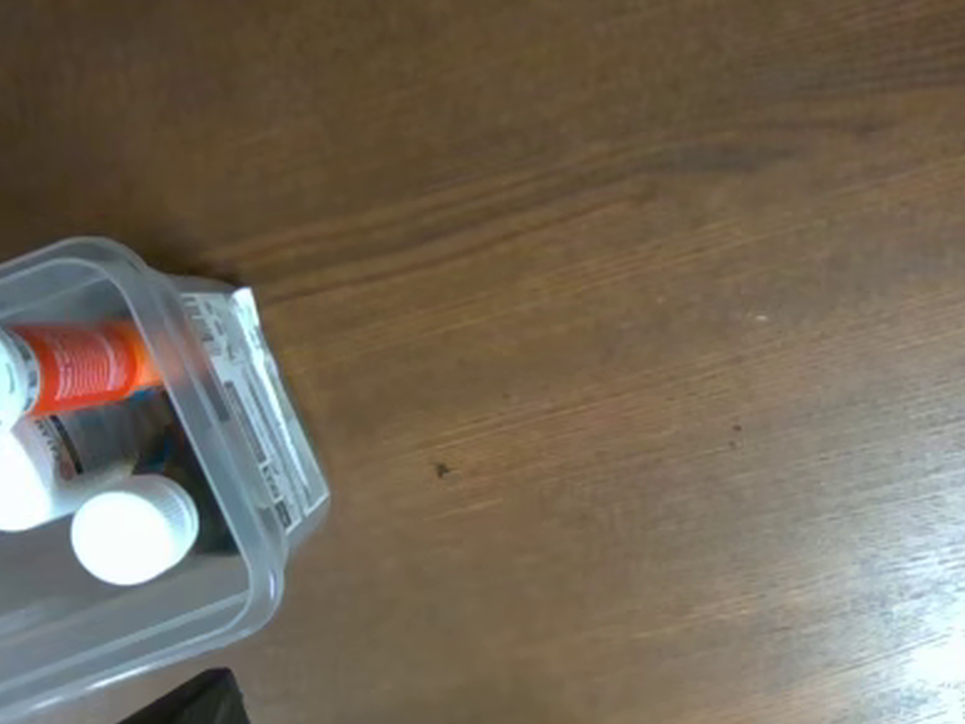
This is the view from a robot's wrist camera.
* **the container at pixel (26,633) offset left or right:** 25.2 centimeters left
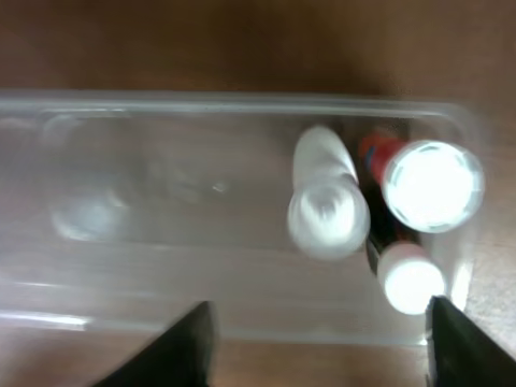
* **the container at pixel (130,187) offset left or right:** 14.9 centimeters left
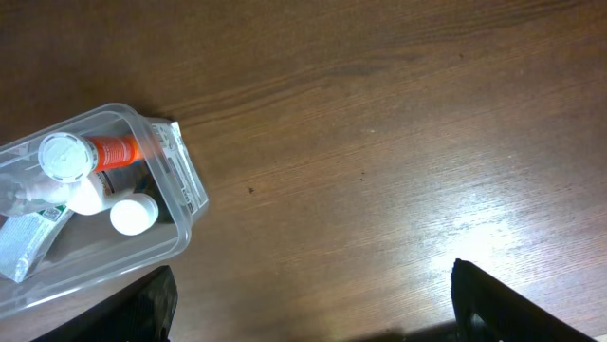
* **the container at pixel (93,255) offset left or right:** 25.2 centimeters left
